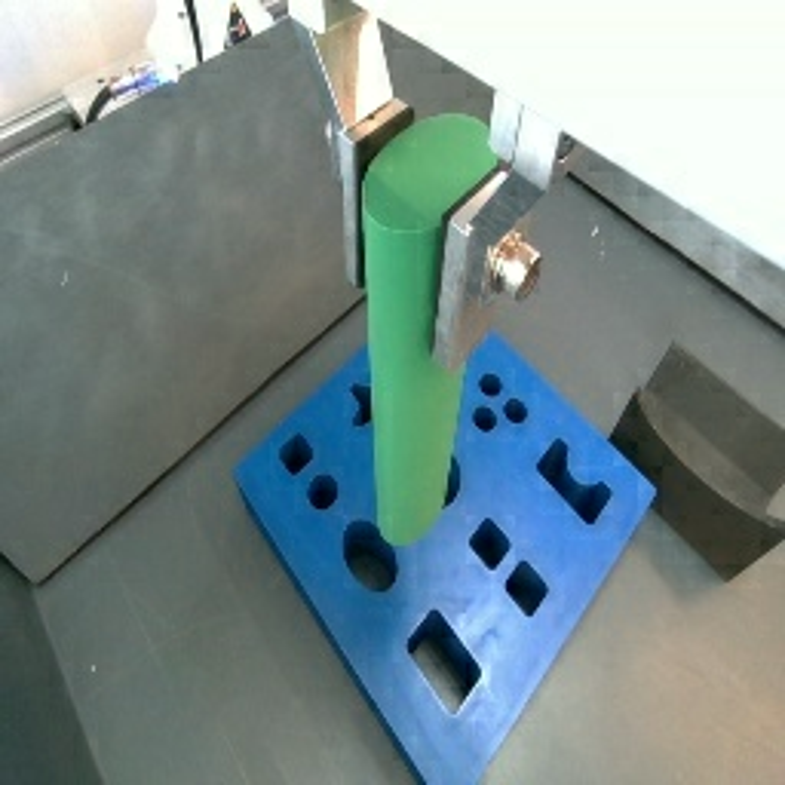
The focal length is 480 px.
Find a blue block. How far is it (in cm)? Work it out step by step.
Position in the image: (464, 522)
Endpoints: (335, 646), (571, 409)
Size in pixels = sqrt((571 - 335)^2 + (646 - 409)^2) = 334 px
Actual size ≈ 23.0 cm
Depth = focal length * actual size / size in pixels = 480 * 23.0 / 334 = 33.1 cm
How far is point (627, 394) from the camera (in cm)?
45.9
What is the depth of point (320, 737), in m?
0.33
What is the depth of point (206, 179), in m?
0.41
